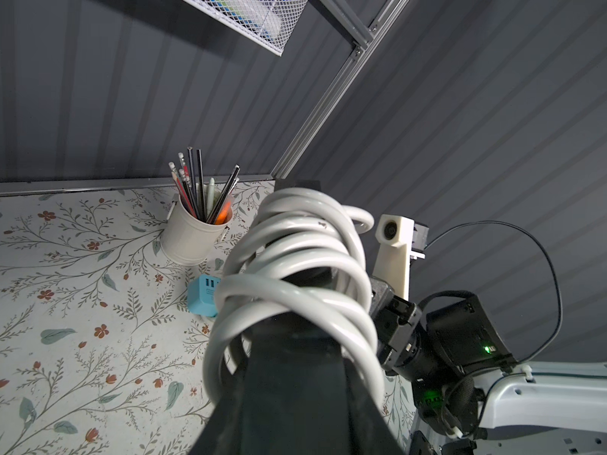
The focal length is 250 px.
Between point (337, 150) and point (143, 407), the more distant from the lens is point (337, 150).
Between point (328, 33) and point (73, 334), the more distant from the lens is point (328, 33).
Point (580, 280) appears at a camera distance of 55.3 cm.
